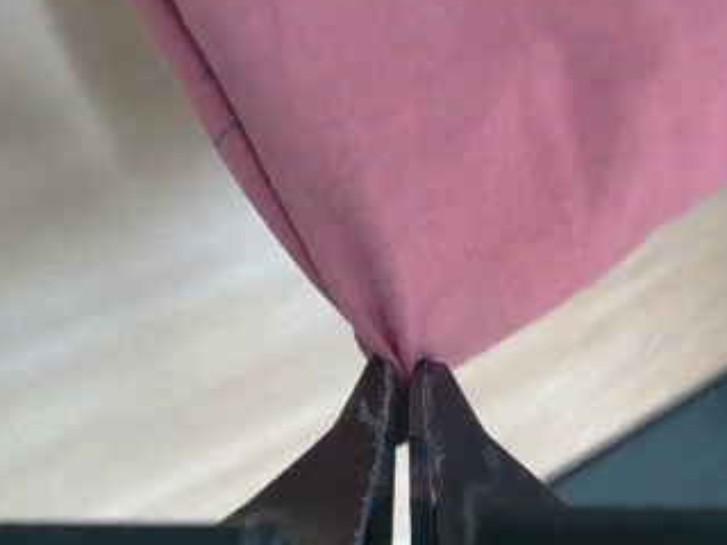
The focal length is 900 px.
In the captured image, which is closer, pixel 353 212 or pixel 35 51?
pixel 353 212

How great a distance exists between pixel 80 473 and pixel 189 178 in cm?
8.0

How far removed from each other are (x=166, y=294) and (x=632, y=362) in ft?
0.581

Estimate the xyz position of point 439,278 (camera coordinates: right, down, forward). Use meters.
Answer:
(0.013, 0.001, 0.150)

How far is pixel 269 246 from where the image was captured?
24.0cm

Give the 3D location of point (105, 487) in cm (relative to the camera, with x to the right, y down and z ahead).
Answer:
(-6.7, 5.6, 23.7)

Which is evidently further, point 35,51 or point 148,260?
point 148,260

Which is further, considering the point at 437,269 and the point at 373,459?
the point at 437,269

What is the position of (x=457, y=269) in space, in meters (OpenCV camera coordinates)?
(0.016, -0.001, 0.153)

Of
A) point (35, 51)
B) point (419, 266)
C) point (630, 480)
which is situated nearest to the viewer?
point (419, 266)

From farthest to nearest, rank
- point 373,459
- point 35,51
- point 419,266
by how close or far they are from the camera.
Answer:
point 35,51
point 419,266
point 373,459

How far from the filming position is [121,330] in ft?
0.744

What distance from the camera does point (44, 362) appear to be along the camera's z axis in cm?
22.0

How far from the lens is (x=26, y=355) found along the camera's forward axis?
8.57 inches

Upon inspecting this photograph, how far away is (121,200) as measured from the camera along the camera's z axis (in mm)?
218

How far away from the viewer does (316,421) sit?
0.862ft

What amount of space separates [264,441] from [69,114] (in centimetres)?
10.5

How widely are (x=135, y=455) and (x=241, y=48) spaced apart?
12.5cm

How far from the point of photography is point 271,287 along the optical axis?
24.3 cm

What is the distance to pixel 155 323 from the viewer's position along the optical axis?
0.756 feet

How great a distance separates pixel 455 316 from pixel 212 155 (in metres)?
0.099

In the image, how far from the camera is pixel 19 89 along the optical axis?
20.1cm
